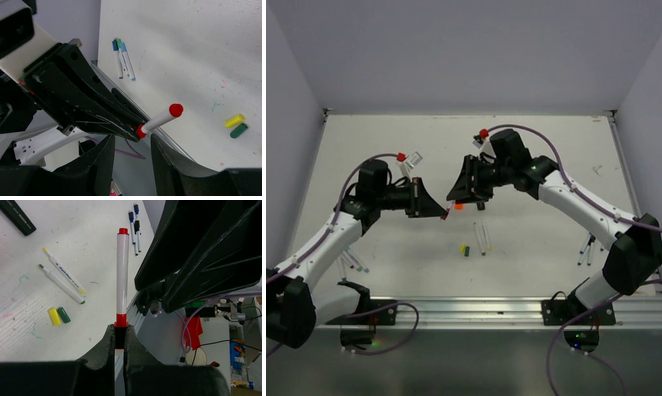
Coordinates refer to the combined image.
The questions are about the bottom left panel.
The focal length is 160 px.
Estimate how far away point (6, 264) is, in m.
0.23
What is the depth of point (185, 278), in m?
0.11
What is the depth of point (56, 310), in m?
0.30
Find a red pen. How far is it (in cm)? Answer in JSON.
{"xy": [122, 273], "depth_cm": 13.1}
